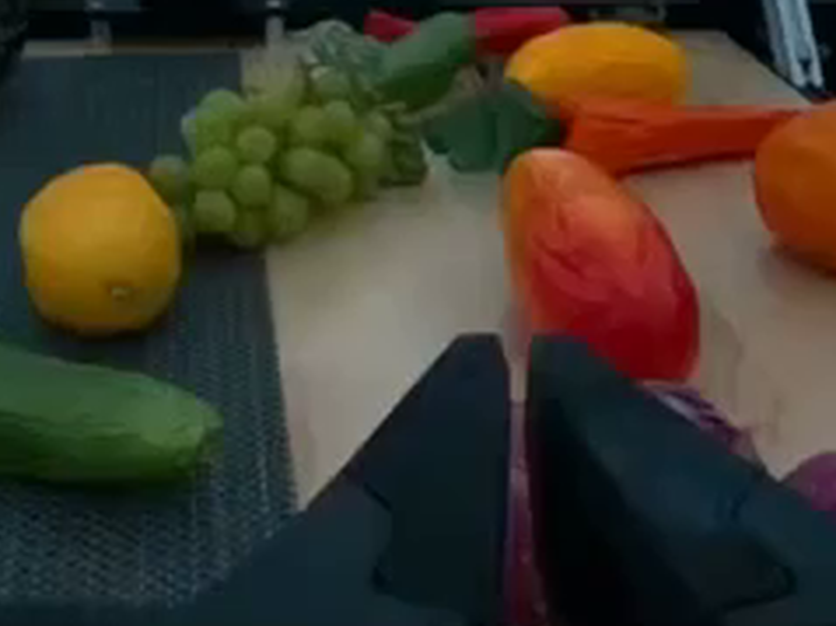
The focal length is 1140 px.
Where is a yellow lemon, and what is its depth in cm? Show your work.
Location: (96, 236)
Opposite edges: (87, 169), (115, 335)
Span in the image = √((115 − 87)² + (335 − 169)²) = 168 px
True span ≈ 6.1 cm
Depth = focal length × true span / span in the image = 1140 × 6.1 / 168 = 41.4 cm
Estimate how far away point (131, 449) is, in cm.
32.0
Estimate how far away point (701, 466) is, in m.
0.077
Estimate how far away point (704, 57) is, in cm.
72.5
